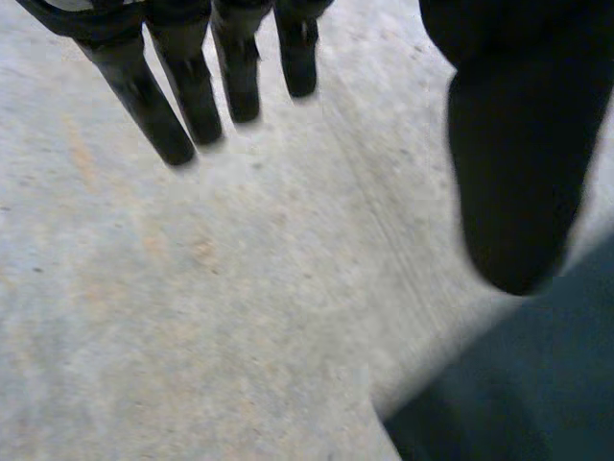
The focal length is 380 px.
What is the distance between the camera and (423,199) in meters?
0.559

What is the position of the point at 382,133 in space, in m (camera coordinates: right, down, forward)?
(0.113, -0.153, 0.572)

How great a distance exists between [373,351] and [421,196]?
23.5cm

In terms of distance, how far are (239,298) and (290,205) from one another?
0.145m

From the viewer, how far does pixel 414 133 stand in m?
0.580

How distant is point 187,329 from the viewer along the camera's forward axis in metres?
0.477

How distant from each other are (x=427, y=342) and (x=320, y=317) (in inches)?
5.94

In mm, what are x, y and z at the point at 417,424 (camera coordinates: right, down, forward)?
(142, 246, 484)

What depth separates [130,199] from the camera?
50.1 cm

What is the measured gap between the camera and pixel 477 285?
54.0 cm

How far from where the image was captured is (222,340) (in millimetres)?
480

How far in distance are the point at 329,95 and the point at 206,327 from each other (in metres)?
0.381

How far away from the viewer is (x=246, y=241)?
51.0 cm

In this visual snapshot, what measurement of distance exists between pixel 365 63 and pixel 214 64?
233mm

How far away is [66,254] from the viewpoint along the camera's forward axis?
0.477 meters

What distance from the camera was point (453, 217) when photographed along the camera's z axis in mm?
559

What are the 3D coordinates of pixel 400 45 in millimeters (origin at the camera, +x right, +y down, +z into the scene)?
(151, -307, 611)

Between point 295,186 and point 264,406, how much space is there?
293mm
